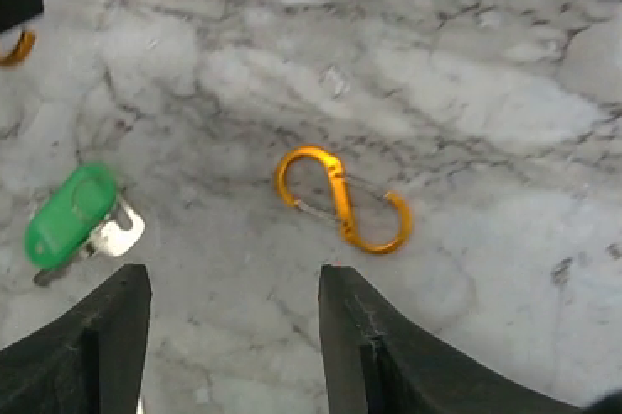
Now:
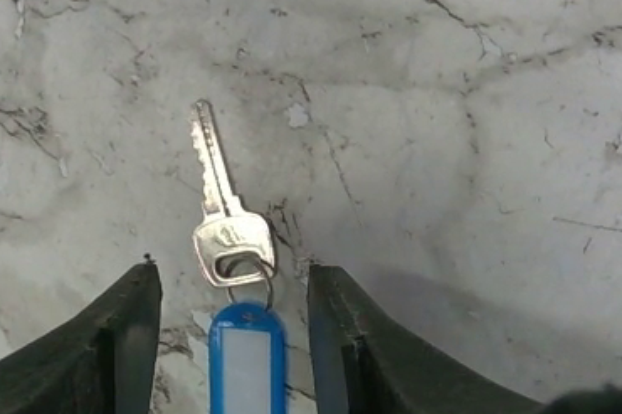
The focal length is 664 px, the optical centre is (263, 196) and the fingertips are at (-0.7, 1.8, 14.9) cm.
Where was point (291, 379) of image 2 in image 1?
out of view
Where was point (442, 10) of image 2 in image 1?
[304, 338]
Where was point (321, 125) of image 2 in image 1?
[219, 404]
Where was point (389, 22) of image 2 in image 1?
[269, 340]
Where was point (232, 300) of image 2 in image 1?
out of view
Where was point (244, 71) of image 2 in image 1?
[166, 358]
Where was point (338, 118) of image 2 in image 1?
[231, 401]
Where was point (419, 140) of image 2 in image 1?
out of view
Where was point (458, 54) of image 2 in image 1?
[312, 368]
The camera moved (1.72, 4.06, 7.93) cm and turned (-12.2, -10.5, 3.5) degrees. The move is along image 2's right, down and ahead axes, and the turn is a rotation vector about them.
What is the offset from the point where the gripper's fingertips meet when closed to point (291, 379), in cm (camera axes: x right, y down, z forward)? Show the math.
Same point in image 1: out of view, so can't triangulate
Depth by eye ≈ 18.6 cm
Right of the camera = (x - centre x) × depth / focal length = (291 - 263) × 18.6 / 664 = 0.8 cm
Down from the camera = (y - centre y) × depth / focal length = (379 - 196) × 18.6 / 664 = 5.1 cm
From the fingertips = (right, down, depth) - fingertips = (0.8, 5.1, 18.6) - (-0.7, 1.8, 14.9) = (1.5, 3.3, 3.7) cm
If I closed now, would that point be between the fingertips? no
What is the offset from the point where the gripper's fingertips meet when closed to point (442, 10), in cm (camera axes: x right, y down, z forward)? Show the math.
Same point in image 1: (304, 338)
Lens distortion: small
Without the rotation = (304, 338) rotated by (12.2, 10.5, -3.5) degrees = (431, 190)
Disparity in y = 190 - 10 = 180 px
Pixels from centre = 190 - 196 = -6 px
Depth = (focal length × move down - pixels from centre × move ahead) / disparity = (664 × 4.06 - (-6) × 7.93) / 180 = (2695.84 - (-47.58)) / 180 = 2743.42 / 180 = 15.2 cm
Right of the camera = (x - centre x) × depth / focal length = (442 - 263) × 15.2 / 664 = 4.1 cm
Down from the camera = (y - centre y) × depth / focal length = (10 - 196) × 15.2 / 664 = -4.3 cm
From the fingertips = (right, down, depth) - fingertips = (4.1, -4.3, 15.2) - (-0.7, 1.8, 14.9) = (4.8, -6.1, 0.3) cm
If I closed now, would that point be between the fingertips? no
